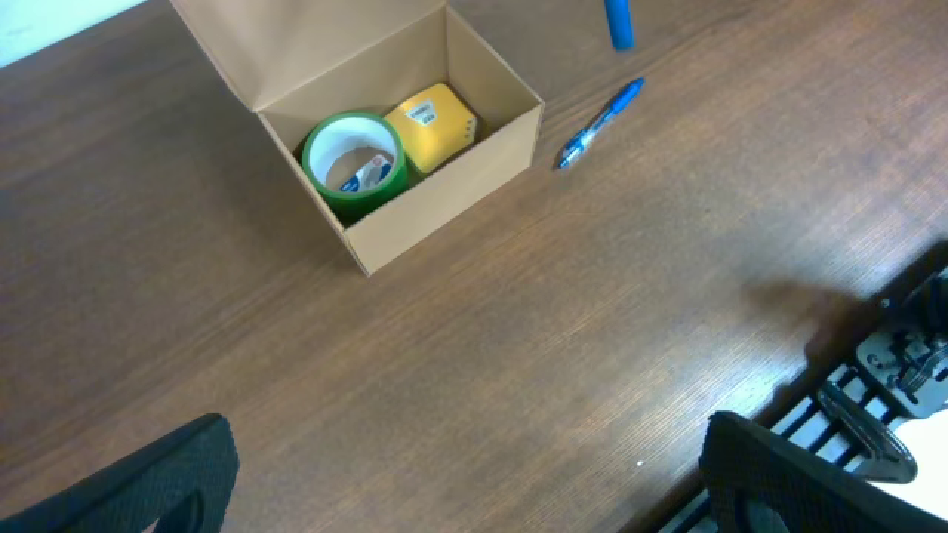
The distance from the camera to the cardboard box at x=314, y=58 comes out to 39.2cm.
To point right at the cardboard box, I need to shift 13.1cm left and 5.4cm up.
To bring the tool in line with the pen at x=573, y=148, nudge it right.
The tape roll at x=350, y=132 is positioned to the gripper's left.
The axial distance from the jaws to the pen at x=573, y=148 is 40.9cm.
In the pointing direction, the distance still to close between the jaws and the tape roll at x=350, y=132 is 39.2cm.
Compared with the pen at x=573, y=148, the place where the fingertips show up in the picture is lower.
